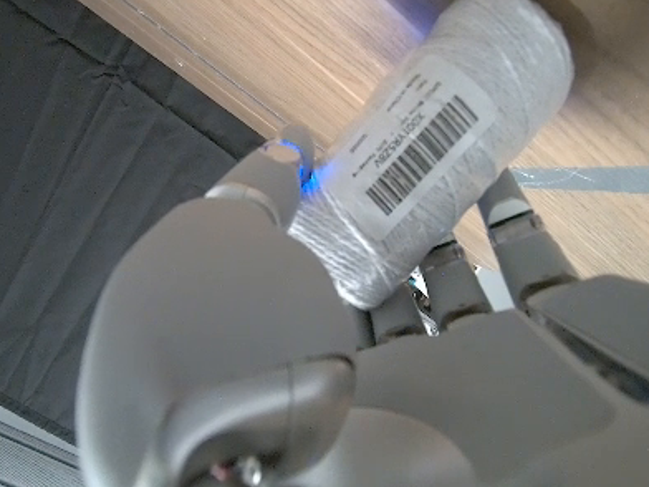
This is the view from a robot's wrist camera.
Query: Estimate the distance between the camera and the surface at (568,7). Roughly is fine. Say it as you would aloud.
Result: eleven centimetres
Query: How far away from the viewer does the surface at (138,103) sit? Roughly is fine. Say it as you would aloud.
Result: seventy-seven centimetres
Query: The surface at (20,189) is how far from the surface at (209,33)? Roughly is fine. Say it as you would aloud.
Result: seventy-one centimetres
Query: What depth would a depth sensor at the camera report for the surface at (416,0)? Roughly is fine. Say it as you would aloud.
Result: fifteen centimetres
Query: What's the distance to the surface at (20,189) from the camera position? Roughly is fine. Say it as you would aloud.
Result: seventy-seven centimetres
Query: nearer the camera? the surface at (633,47) or the surface at (86,111)
Result: the surface at (633,47)
Query: Depth reading at the surface at (209,33)? Roughly is fine. Say it as you would aloud.
Result: thirty-five centimetres
